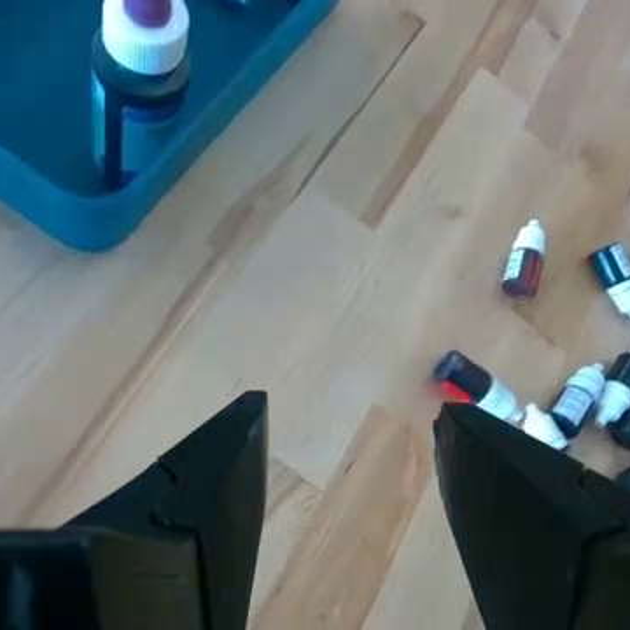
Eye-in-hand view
In the image, the sideways direction toward the white cap near (147, 49) for the gripper is left.
In the image, the sideways direction away from the red-labelled bottle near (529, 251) for the gripper is left.
the white cap near (147, 49) is the destination; in depth from the camera, the red-labelled bottle goes closer
Sliding the white cap near (147, 49) over to the red-labelled bottle would move it in the image in this vertical direction: down.
